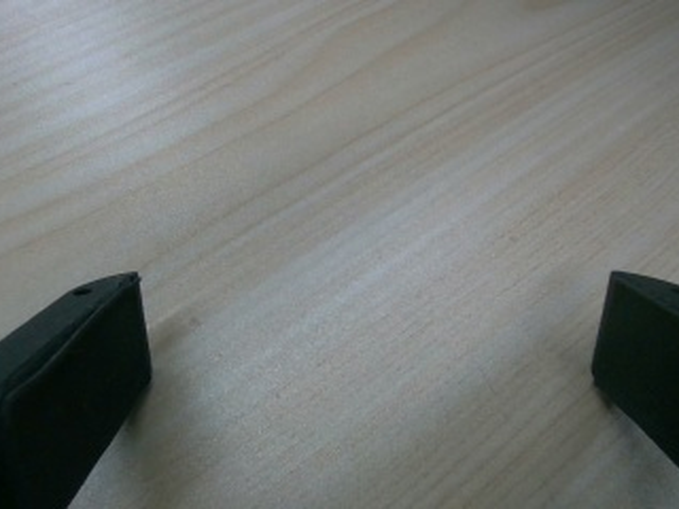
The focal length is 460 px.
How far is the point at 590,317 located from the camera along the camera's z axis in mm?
127

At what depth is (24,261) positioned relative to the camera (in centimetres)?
12.9

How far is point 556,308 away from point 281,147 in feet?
0.325

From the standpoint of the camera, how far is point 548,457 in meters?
0.113

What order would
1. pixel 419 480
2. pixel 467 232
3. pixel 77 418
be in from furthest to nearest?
pixel 467 232 > pixel 419 480 > pixel 77 418

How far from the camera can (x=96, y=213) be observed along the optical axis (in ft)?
0.455

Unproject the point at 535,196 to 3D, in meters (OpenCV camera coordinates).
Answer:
(0.063, -0.019, 0.148)

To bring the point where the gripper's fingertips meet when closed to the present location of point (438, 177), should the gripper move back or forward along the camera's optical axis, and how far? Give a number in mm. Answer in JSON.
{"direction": "forward", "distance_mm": 38}

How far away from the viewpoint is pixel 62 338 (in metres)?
0.065

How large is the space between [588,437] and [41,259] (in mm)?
156

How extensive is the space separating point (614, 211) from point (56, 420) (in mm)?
156

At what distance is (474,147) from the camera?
15.7 cm

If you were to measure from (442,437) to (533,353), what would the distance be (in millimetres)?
35

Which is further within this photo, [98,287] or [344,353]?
[344,353]

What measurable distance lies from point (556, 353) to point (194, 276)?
103mm

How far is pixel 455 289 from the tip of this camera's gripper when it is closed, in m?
0.032

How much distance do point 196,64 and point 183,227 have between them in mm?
73

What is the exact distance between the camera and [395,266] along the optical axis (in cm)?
13.5

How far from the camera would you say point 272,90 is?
0.548ft

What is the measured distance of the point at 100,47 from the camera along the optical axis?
0.175 m

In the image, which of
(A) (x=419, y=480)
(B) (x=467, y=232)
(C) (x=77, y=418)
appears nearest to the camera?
(C) (x=77, y=418)

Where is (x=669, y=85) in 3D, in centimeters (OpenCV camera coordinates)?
(12.5, -6.4, 17.4)

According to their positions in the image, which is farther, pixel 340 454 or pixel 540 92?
pixel 540 92

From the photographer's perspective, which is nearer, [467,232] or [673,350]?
[673,350]

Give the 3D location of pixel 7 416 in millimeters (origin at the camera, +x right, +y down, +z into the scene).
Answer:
(-40, 19, 54)

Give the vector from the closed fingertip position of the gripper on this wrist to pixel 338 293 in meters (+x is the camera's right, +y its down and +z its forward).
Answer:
(-0.009, 0.005, 0.018)

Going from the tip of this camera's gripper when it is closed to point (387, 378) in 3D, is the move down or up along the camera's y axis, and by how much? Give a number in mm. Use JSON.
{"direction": "down", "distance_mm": 26}
